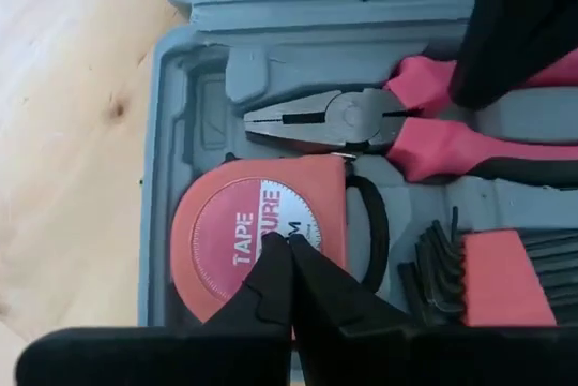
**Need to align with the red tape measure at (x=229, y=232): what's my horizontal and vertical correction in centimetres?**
left 1.8; up 0.9

